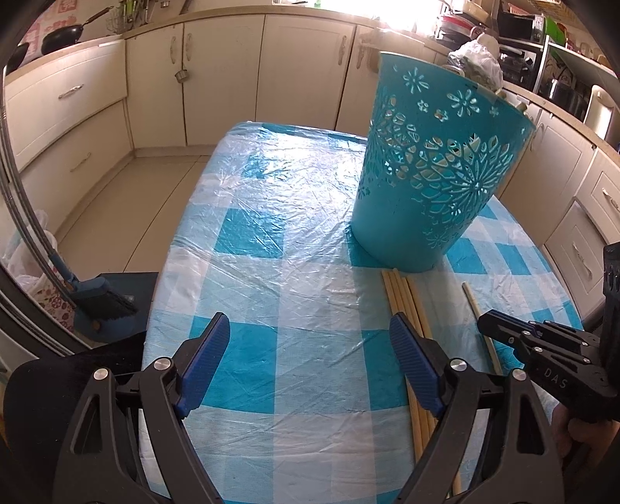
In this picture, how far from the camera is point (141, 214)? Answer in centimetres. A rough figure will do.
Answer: 78 cm
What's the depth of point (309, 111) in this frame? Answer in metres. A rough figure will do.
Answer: 0.93 m
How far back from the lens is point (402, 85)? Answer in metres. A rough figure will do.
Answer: 0.11 m
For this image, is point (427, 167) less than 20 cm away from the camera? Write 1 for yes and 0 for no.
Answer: 1
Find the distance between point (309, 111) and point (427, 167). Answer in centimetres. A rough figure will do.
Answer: 99 cm
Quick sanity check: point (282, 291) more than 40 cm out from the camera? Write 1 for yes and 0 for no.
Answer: 0
